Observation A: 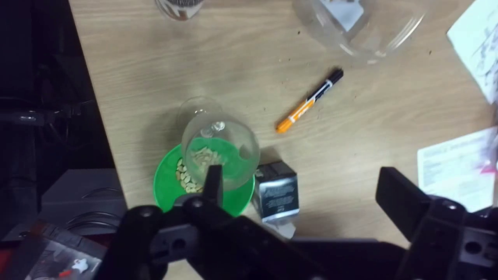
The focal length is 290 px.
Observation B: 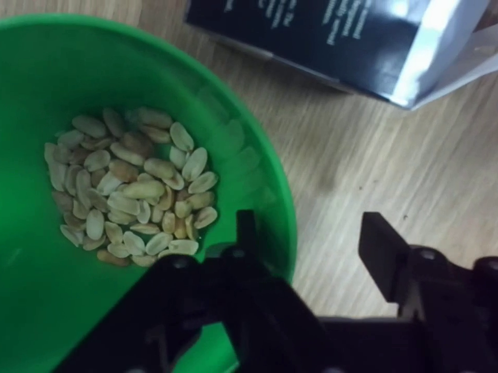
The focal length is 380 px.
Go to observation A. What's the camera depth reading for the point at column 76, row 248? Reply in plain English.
63.1 cm or so.
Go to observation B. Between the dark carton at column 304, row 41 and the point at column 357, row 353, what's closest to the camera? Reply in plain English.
Closer: the point at column 357, row 353
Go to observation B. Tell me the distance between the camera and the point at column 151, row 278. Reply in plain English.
Maybe 10.9 cm.
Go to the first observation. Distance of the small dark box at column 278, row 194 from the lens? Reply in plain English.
The camera is 48.3 cm from the small dark box at column 278, row 194.
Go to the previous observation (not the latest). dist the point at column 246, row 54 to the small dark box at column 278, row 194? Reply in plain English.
Around 24.2 cm, point to point.
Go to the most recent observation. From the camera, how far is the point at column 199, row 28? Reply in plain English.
The depth is 11.6 cm.
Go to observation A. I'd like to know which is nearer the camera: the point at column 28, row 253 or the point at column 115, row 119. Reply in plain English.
The point at column 115, row 119.
